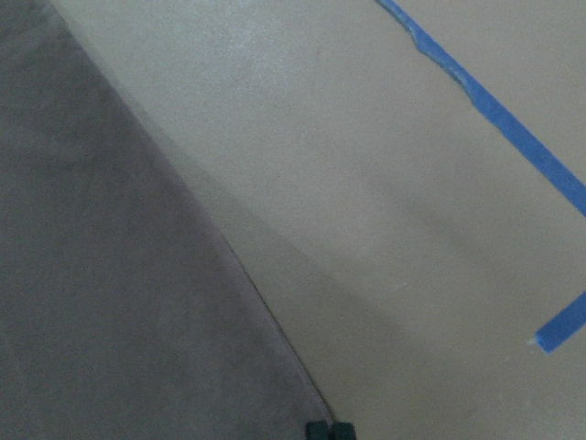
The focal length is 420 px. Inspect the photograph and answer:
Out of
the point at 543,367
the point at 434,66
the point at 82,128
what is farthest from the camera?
the point at 82,128

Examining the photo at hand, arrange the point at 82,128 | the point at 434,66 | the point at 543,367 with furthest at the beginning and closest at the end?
the point at 82,128 → the point at 434,66 → the point at 543,367

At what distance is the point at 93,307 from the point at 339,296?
0.410ft

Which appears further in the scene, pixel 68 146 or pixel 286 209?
pixel 68 146

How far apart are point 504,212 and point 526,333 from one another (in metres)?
0.055

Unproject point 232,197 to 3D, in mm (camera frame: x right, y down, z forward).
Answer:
(-32, -11, 220)

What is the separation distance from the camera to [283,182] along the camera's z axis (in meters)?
0.217

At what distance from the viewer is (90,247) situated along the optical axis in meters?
0.223

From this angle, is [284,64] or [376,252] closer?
[376,252]

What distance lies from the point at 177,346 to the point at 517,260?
0.165 meters

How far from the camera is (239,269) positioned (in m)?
0.210

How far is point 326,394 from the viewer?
0.195 m

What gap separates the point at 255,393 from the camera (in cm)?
19.2

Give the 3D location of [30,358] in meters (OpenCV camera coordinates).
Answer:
(-0.135, 0.072, 0.216)

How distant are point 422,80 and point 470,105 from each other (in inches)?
1.07

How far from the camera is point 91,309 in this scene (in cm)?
21.6

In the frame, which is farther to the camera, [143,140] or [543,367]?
[143,140]

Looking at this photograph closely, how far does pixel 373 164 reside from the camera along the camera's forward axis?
0.213m

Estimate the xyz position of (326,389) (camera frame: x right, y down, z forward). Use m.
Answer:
(0.015, 0.079, 0.196)

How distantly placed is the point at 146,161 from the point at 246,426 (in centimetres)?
14.3

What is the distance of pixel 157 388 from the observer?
0.201 metres

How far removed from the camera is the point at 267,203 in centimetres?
21.7

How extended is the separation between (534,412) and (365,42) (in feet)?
0.638
